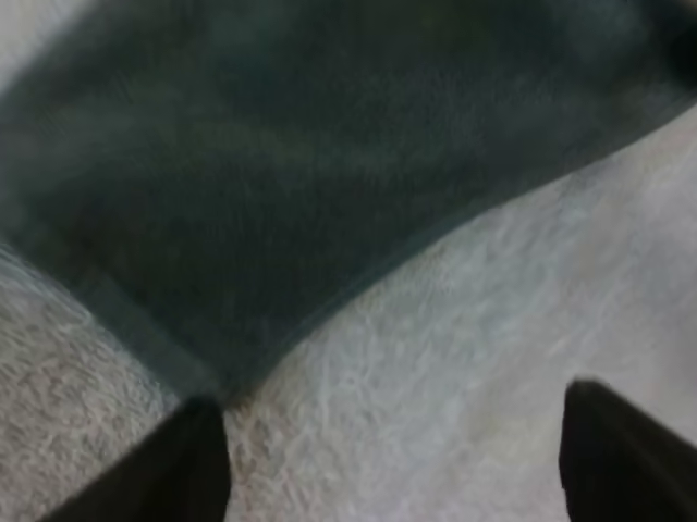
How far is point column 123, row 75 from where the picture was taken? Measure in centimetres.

25.6 centimetres.

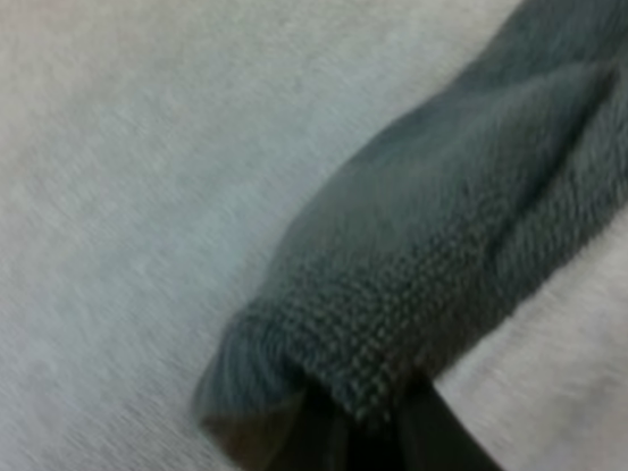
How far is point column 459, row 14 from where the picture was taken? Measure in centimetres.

48.0 centimetres.

